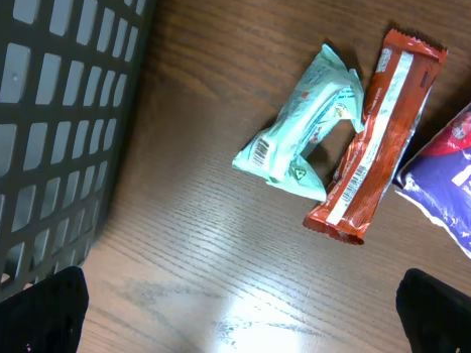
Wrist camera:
Right or left: which way to slide the gripper toward the green packet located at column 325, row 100?
Right.

Which way is the barcode located at column 262, row 145, left or right of the gripper jaws?
Right.

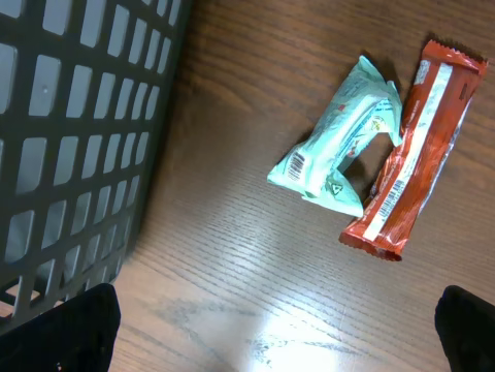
Right or left: which way to slide the gripper toward the barcode located at column 296, row 163?
Right.

Which way is the green packet, left or right of the gripper jaws?
Right.

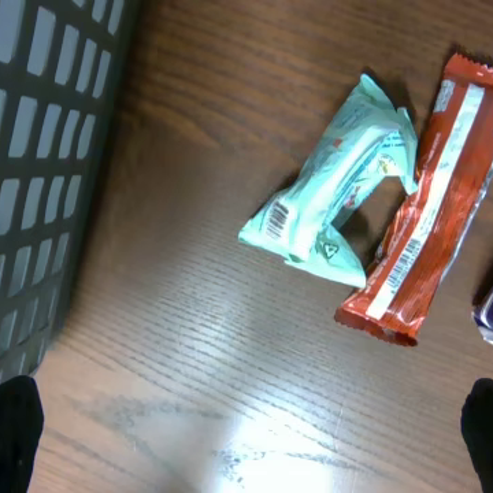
Right or left: which way to slide the gripper toward the barcode located at column 277, row 211?
Right.

Which way is the green packet, left or right of the gripper jaws?
Right.

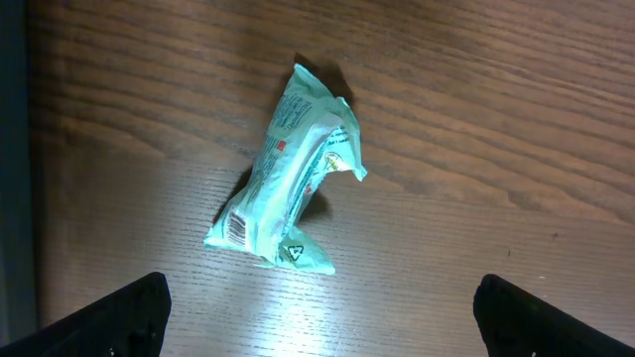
Right or left: which way to slide the gripper toward the barcode?
Left.

